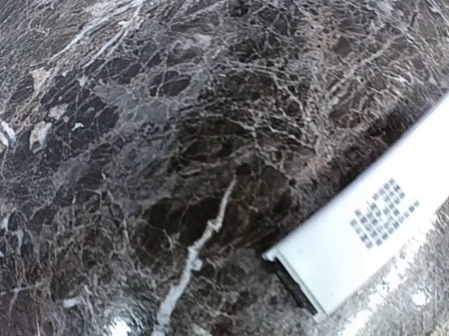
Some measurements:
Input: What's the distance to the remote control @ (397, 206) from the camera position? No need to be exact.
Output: ~10 centimetres
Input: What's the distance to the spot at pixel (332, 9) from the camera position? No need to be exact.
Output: ~15 centimetres
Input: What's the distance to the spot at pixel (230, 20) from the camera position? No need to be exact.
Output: ~15 centimetres
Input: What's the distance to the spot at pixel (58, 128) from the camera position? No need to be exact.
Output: ~14 centimetres
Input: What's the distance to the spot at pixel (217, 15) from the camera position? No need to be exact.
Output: ~15 centimetres
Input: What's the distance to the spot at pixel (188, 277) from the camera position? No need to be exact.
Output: ~12 centimetres
